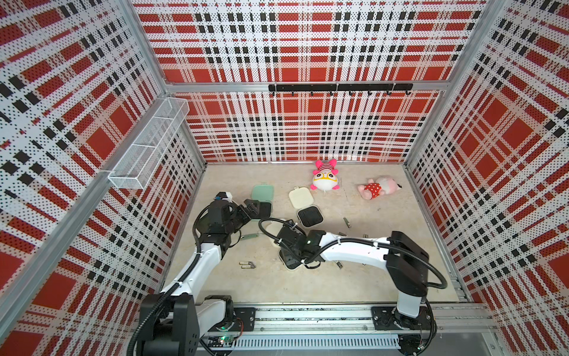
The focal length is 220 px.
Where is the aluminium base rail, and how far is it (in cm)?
(262, 330), 73.4 cm
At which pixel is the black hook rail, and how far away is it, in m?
(311, 88), 0.900 m
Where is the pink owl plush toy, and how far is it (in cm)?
(325, 177), 106.5 cm
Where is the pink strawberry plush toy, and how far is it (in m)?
(372, 190), 1.036 m
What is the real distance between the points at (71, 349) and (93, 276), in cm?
16.7
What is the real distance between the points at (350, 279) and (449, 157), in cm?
68.1
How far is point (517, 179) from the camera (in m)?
0.660
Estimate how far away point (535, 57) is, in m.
0.606
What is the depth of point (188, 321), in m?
0.405
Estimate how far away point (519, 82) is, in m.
0.648
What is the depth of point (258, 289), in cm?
82.2
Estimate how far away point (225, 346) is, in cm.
72.1
